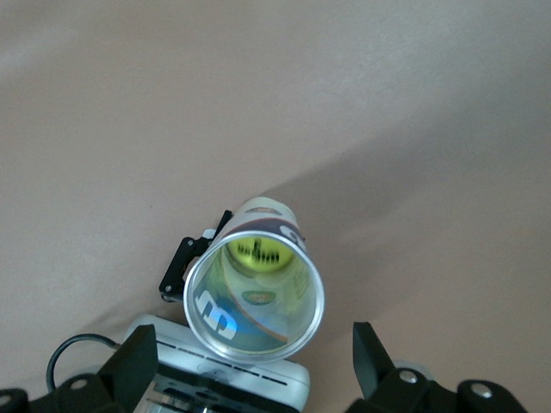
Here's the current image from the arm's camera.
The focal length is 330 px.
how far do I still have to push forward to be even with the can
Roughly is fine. ~8 centimetres.
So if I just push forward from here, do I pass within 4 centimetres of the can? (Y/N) Y.
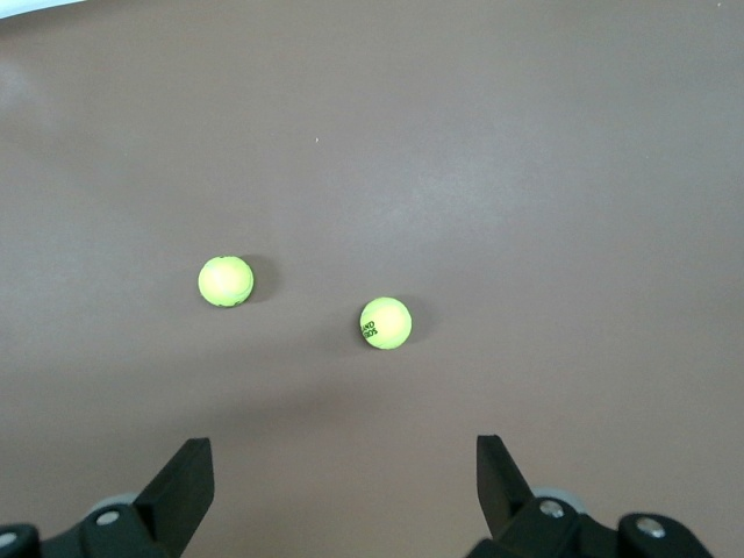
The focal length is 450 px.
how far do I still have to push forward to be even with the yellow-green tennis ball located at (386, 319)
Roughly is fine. ~40 centimetres.
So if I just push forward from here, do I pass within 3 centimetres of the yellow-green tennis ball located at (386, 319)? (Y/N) N.
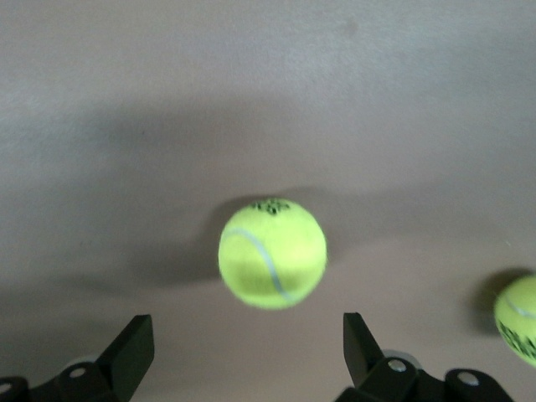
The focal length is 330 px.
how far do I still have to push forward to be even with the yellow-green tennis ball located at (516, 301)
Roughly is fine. ~7 centimetres.
